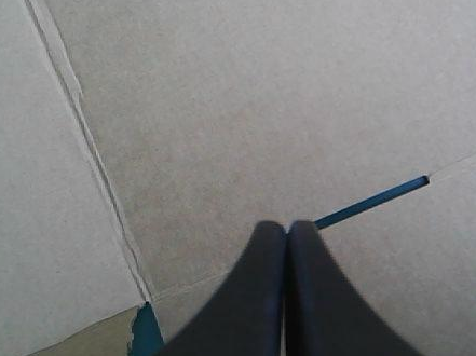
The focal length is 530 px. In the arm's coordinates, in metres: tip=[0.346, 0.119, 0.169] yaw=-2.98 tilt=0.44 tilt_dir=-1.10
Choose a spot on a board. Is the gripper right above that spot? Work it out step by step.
Board: pixel (281, 46)
Spot straight below the gripper: (312, 214)
Error right in the image ≈ -0.014 m
Error up in the image ≈ 0.066 m
Image right, in the arm's axes = (cos(yaw), sin(yaw)) = (cos(-2.98), sin(-2.98)) = (-0.987, -0.161)
Image up, in the arm's axes = (-sin(yaw), cos(yaw)) = (0.161, -0.987)
Move = error right × image right + error up × image up = -0.014 × (-0.987, -0.161) + 0.066 × (0.161, -0.987) = (0.024, -0.063) m
Goal = tip + move = (0.346, 0.119) + (0.024, -0.063) = (0.370, 0.056) m
Length of the move = √(0.024² + (-0.063)²) = 0.067 m
Lined up (within 0.02 m)? 0.067 ≥ 0.02, so no
